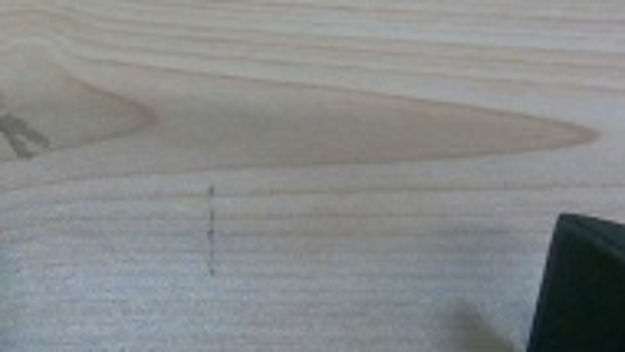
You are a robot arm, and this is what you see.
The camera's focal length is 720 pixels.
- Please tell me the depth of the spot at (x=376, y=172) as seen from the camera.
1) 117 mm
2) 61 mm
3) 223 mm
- 1)
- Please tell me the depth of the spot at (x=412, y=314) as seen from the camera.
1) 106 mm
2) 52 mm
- 1)
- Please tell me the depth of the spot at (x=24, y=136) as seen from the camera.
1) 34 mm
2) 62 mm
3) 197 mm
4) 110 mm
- 4)
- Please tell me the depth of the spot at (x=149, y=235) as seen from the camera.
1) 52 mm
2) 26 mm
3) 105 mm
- 3)
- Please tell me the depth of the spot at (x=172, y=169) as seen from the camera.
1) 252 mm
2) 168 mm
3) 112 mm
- 3)
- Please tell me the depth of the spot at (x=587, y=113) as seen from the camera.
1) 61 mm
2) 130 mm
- 2)
